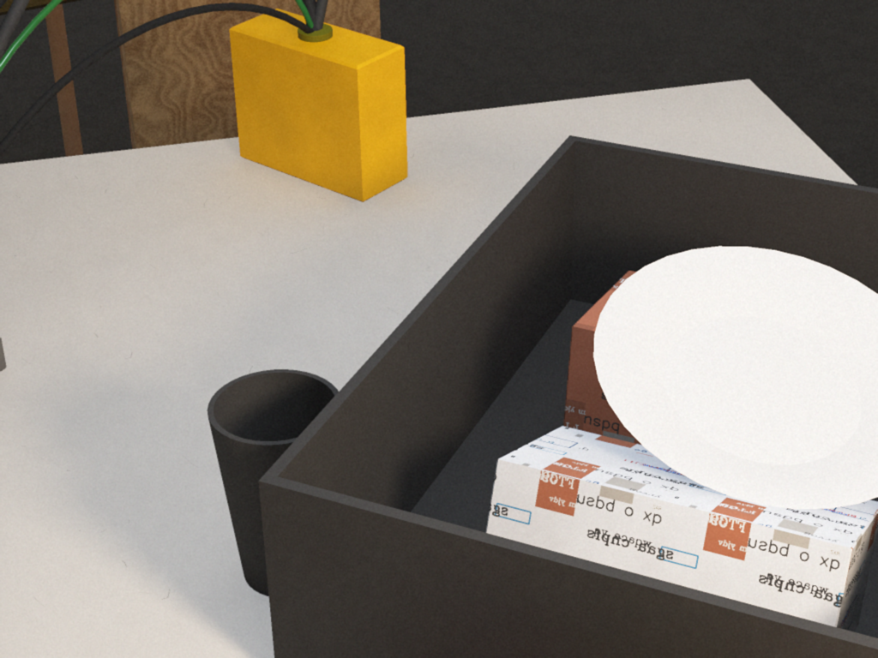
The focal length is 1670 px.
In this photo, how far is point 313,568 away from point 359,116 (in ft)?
1.700

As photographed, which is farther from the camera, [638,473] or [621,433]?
[621,433]

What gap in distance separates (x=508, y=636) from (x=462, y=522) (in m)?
0.182

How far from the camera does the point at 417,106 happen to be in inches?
114.36

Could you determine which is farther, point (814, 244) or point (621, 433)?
point (814, 244)

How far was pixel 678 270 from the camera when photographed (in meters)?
0.901

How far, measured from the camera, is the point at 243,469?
82.0cm

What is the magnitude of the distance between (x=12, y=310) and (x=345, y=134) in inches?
10.89

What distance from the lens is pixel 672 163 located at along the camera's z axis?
103.7cm

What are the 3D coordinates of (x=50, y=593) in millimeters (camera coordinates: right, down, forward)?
(-204, 139, 876)

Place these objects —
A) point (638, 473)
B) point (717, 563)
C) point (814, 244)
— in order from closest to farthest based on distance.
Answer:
1. point (717, 563)
2. point (638, 473)
3. point (814, 244)

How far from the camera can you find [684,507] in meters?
0.767

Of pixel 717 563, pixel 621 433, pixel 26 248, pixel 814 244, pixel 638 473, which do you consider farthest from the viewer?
pixel 26 248

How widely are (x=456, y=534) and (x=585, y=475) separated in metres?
0.097

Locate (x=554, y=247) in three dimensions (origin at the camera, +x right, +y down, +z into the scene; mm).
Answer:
(74, -52, 1063)

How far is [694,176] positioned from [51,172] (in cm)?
53.7

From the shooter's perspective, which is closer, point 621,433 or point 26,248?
point 621,433

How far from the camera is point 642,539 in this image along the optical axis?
0.776 meters

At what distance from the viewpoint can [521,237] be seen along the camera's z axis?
100.1 centimetres

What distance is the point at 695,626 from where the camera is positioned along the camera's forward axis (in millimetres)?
689

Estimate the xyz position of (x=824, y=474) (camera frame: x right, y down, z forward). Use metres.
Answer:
(0.189, 0.071, 0.819)

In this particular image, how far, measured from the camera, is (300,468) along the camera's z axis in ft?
2.557

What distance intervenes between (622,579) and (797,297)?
0.884ft
